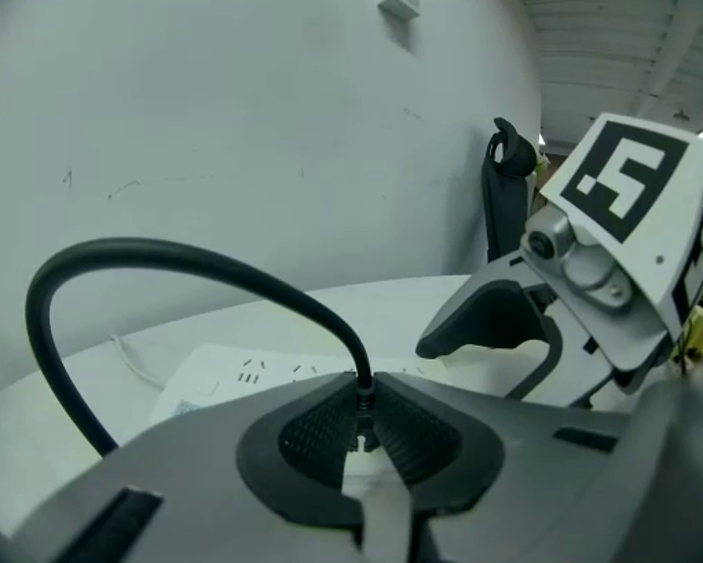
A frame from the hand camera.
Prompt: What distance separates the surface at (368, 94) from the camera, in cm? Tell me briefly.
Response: Maybe 29.7cm.

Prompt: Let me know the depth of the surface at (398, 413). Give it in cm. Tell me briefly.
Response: Maybe 8.2cm.

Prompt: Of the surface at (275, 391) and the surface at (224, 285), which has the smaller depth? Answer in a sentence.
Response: The surface at (275, 391) sits closer.

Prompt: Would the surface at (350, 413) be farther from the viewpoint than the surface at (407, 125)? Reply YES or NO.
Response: NO

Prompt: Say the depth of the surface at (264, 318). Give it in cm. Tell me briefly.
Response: Somewhere near 27.9cm.

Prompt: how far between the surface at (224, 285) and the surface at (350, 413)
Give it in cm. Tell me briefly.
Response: 28.7cm

